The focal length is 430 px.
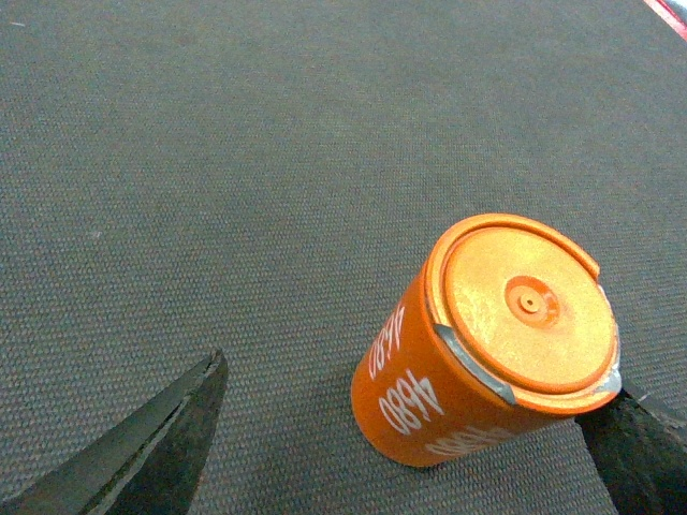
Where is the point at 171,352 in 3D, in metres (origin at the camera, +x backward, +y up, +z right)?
(-0.154, -0.032, -0.065)

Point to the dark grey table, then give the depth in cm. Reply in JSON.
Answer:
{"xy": [215, 161], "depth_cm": 20.6}

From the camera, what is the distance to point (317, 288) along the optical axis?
0.180 m

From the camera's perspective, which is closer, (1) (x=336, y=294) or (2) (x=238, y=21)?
(1) (x=336, y=294)

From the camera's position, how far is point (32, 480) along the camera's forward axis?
12.6cm

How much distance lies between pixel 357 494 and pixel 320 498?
0.49 inches

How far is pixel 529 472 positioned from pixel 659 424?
91mm

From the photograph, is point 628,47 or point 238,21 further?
point 628,47

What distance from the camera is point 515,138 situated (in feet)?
0.858

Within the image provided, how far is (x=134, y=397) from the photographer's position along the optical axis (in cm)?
14.3

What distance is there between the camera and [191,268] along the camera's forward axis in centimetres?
17.4

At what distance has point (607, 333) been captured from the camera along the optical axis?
8.6cm

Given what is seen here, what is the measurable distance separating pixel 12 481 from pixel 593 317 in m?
0.164

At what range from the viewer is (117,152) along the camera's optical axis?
19.8cm

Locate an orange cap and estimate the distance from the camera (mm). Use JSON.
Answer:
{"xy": [487, 342], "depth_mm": 79}

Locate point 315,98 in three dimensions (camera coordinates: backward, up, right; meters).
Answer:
(-0.246, 0.096, -0.021)

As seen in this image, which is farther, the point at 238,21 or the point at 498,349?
the point at 238,21

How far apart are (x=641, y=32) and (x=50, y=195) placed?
481mm

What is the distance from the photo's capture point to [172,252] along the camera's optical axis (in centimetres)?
17.6
